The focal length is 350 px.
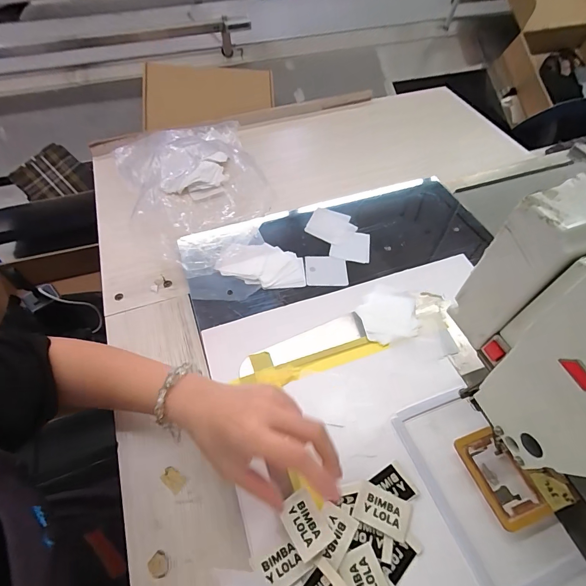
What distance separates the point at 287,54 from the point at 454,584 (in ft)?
4.078

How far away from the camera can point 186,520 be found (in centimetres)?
33.7

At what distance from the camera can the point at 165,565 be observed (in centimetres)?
31.6

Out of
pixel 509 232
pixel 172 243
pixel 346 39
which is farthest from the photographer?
pixel 346 39

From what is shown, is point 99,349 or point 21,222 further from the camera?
point 21,222

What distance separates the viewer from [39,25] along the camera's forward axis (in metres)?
0.991

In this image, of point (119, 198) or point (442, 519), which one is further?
point (119, 198)

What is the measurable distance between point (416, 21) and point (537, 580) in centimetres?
146.8

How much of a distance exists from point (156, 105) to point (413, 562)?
1.200m

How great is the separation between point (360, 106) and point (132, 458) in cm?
81.7

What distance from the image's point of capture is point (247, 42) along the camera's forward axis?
3.369 feet

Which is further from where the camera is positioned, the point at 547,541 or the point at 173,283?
the point at 173,283

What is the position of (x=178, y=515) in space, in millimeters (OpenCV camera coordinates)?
(-113, 218, 339)

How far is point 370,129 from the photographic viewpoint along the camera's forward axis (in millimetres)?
746

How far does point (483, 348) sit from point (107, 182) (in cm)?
62.6

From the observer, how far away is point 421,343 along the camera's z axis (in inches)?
17.13

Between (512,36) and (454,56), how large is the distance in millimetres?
205

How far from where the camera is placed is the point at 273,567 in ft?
0.990

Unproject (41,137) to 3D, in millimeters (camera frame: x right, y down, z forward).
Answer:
(-628, -386, 858)

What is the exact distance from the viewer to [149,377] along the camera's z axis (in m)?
0.352

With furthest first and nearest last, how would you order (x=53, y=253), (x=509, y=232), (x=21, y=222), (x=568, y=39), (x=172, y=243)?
(x=568, y=39) → (x=21, y=222) → (x=53, y=253) → (x=172, y=243) → (x=509, y=232)

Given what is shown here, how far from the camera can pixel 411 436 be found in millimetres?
373

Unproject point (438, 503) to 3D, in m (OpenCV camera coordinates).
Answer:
(0.138, 0.200, 0.341)
